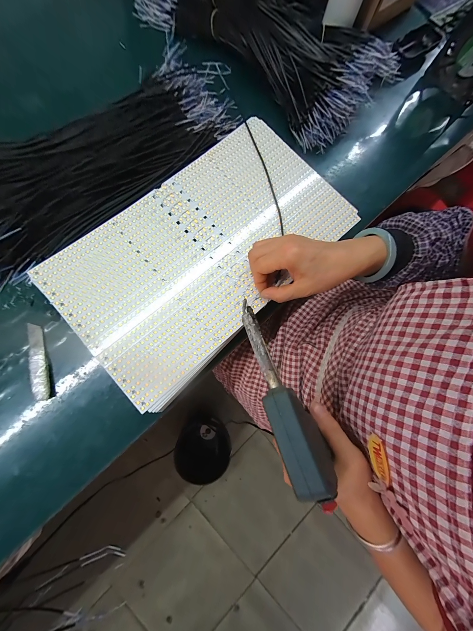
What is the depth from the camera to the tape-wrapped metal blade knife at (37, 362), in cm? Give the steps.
Edges: (34, 324), (42, 401)
True size across the view ~ 10.4 cm
Size in the image = sqrt((42 - 34)**2 + (401 - 324)**2) = 77 px
Focal length ~ 210 px
Depth = focal length * true size / size in the image = 210 * 10.4 / 77 = 28.4 cm
